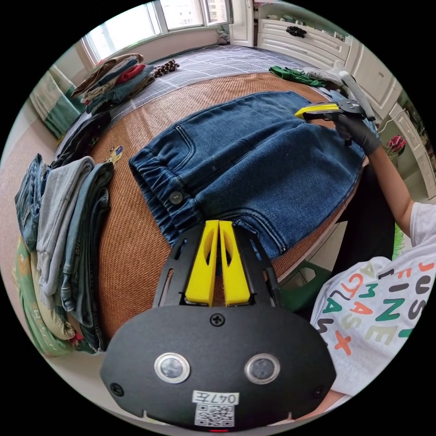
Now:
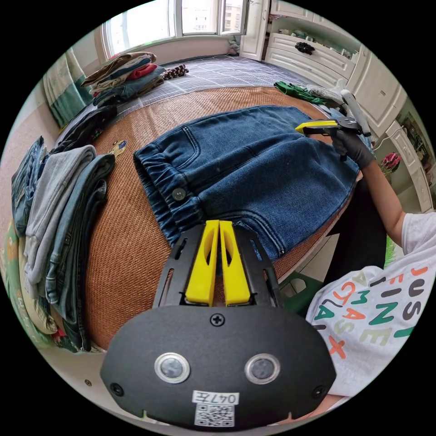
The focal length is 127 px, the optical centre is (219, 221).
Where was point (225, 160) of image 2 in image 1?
[221, 157]
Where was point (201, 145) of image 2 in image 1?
[196, 143]
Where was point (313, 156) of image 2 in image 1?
[315, 143]
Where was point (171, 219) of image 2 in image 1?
[171, 223]
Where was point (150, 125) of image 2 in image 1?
[144, 127]
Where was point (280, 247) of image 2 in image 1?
[281, 245]
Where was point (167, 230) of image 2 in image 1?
[168, 233]
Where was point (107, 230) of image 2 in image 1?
[114, 237]
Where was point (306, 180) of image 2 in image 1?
[309, 170]
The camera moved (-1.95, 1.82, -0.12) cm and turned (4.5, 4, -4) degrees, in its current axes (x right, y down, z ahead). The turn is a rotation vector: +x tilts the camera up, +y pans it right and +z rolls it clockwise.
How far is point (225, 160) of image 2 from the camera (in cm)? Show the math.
Same point in image 1: (221, 157)
Lens distortion: too large to triangulate
Depth by eye ≈ 25.6 cm
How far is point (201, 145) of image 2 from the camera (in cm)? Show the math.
Same point in image 1: (196, 143)
Lens distortion: too large to triangulate
Depth by eye ≈ 30.0 cm
